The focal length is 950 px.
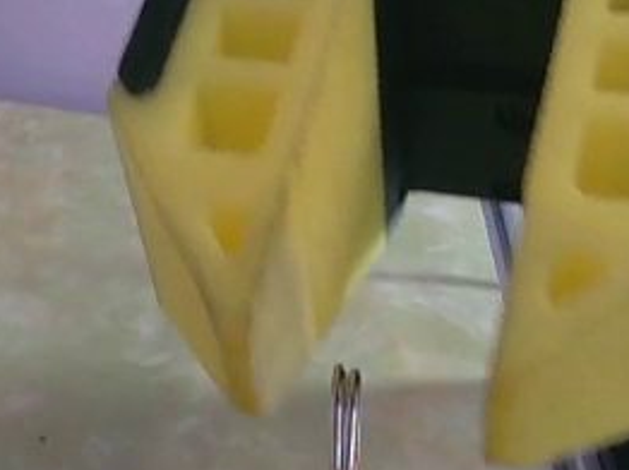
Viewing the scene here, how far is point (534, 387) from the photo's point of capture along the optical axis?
3.40 inches

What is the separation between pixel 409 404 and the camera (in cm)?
41.5

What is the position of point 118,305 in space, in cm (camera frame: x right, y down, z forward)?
(-9.3, 3.4, 45.2)

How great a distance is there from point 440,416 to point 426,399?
0.012 metres

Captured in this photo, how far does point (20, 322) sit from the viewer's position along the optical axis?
0.428 metres

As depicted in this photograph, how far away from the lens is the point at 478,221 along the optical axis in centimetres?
60.1

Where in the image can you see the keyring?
(344,456)

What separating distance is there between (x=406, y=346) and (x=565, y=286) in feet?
1.219

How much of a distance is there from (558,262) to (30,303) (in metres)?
0.388

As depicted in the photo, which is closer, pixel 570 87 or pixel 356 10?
pixel 570 87

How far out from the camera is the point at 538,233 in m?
0.091

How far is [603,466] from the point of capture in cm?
38.3

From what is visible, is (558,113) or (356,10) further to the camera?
(356,10)

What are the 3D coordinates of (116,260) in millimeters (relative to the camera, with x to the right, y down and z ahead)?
(-103, 13, 491)

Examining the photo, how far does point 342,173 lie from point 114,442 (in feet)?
0.892

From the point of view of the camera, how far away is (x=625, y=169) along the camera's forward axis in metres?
0.098

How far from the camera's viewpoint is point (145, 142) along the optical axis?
10.6 cm

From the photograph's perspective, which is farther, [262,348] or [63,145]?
[63,145]
